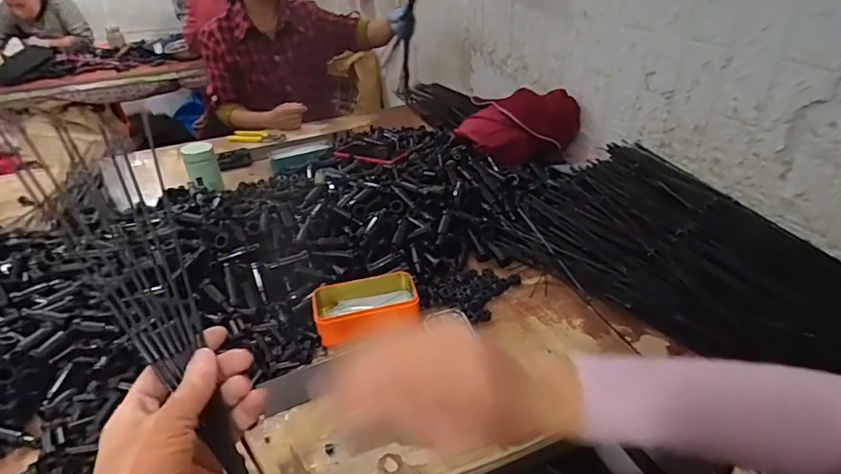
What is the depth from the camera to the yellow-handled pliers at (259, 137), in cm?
131.5
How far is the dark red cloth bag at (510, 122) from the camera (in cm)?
100.4
